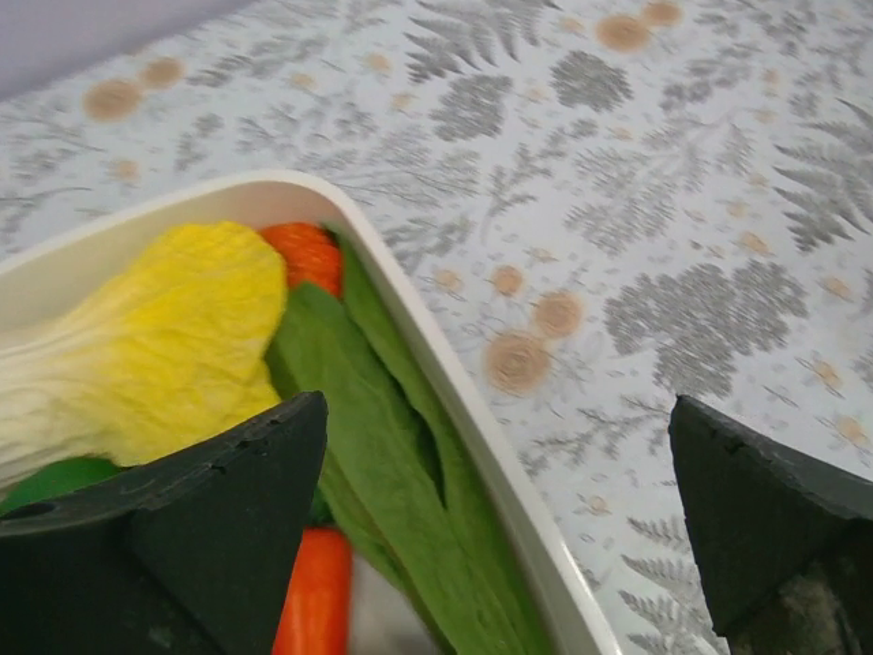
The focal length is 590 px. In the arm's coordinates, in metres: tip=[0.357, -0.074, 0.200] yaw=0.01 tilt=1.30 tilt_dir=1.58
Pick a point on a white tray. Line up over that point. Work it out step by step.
White tray: pixel (34, 285)
Spot straight below the gripper: (496, 490)
Offset right in the picture ≈ -0.231 m
Offset up in the picture ≈ 0.096 m
Picture right, in the arm's axes = (cos(yaw), sin(yaw)) = (cos(0.01), sin(0.01)) = (1.000, 0.010)
Picture up, in the arm's axes = (-sin(yaw), cos(yaw)) = (-0.010, 1.000)
Move = offset right × picture right + offset up × picture up = -0.231 × (1.000, 0.010) + 0.096 × (-0.010, 1.000) = (-0.232, 0.094) m
Target = tip + move = (0.357, -0.074) + (-0.232, 0.094) = (0.125, 0.020) m
Distance to move = √((-0.232)² + 0.094²) = 0.250 m
Lined up before moving (within 0.02 m)? 0.250 ≥ 0.02, so no
